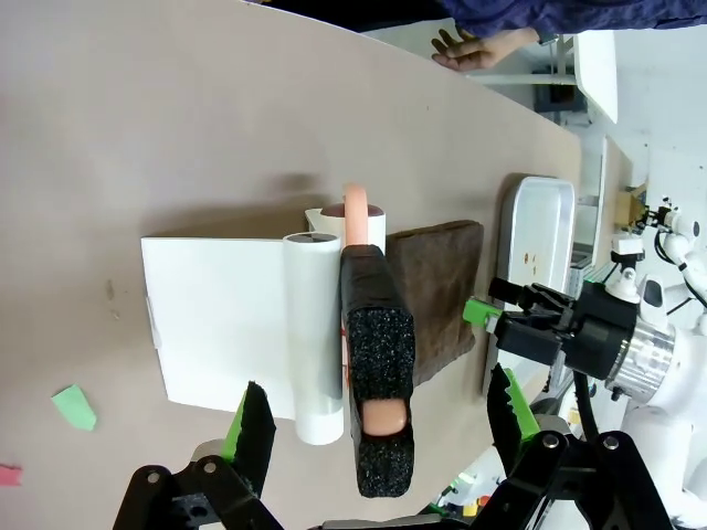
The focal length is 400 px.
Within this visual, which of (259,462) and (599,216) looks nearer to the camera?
(259,462)

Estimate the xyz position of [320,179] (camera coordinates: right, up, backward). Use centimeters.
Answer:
(-2.9, 7.6, -27.7)

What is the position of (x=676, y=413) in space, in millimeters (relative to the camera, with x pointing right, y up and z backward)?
(306, -124, -288)

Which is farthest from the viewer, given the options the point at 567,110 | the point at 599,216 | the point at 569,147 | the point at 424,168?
the point at 567,110

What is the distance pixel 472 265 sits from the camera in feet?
1.500

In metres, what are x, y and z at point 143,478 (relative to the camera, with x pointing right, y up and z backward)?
(-0.061, -0.054, -0.091)

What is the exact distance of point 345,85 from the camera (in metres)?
0.271

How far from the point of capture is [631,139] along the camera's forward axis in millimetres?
2813

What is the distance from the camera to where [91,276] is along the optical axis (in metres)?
0.177

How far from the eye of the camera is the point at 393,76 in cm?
30.6

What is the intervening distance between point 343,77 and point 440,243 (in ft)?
0.629

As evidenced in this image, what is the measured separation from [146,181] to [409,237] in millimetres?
230

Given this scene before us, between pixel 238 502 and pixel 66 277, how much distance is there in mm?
158

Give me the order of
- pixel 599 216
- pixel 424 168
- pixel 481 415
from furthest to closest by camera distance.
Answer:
1. pixel 599 216
2. pixel 481 415
3. pixel 424 168

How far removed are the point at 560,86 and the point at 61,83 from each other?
12.104 ft

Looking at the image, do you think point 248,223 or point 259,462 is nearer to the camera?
point 259,462

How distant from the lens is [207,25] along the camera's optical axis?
0.186 m

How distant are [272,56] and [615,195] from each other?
7.286ft

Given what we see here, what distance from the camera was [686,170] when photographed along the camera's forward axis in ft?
8.186

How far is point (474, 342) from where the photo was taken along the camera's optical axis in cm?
49.5

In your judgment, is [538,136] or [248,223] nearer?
[248,223]

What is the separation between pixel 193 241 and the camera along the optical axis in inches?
7.49

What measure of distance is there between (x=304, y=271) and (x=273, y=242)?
0.026m
